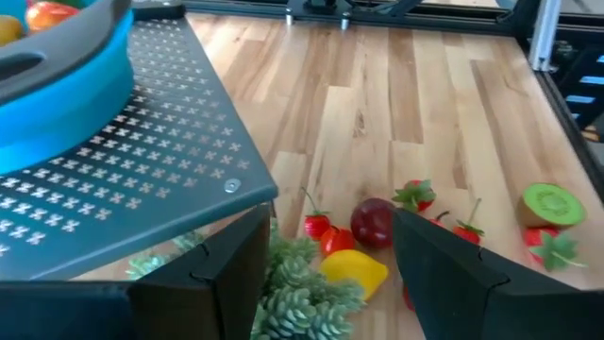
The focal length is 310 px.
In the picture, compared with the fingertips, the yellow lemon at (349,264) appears lower.
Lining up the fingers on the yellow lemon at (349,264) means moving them 0.028 metres right and 0.105 metres down.
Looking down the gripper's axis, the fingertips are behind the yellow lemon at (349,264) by 0.118 metres.
